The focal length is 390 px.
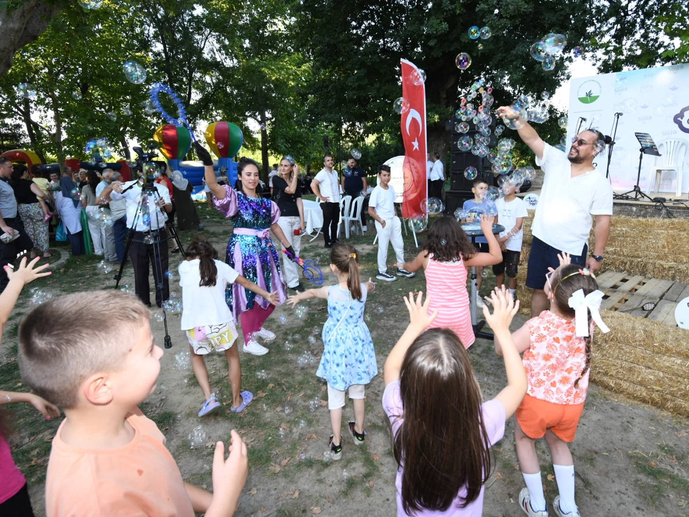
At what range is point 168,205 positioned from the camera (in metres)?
6.15

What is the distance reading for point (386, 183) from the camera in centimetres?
755

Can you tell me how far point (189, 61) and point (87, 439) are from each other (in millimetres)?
25234

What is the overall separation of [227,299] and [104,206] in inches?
241

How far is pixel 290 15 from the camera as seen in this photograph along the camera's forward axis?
22430 mm

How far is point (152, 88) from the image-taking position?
173 inches

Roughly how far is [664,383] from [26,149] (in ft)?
85.5

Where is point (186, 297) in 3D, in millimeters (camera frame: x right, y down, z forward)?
(-1464, 365, 3596)

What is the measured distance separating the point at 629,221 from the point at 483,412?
707 centimetres

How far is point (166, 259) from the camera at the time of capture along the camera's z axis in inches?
249

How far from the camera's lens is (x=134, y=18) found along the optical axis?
19.4 m

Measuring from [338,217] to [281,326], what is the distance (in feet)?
15.4

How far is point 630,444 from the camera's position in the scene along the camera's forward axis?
3.37 metres

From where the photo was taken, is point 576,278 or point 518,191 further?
point 518,191

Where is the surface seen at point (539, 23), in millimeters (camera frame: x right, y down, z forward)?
(7285, -8785, 14790)

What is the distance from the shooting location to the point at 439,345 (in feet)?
5.07

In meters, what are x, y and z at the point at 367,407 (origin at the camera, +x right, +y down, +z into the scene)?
(0.22, 1.49, 3.92)

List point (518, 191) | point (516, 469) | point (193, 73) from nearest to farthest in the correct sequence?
point (516, 469)
point (518, 191)
point (193, 73)

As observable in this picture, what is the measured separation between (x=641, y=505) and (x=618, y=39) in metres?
21.5

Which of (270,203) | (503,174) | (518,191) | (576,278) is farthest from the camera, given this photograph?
(518,191)

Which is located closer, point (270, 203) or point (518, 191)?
point (270, 203)

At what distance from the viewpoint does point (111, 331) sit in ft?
3.72
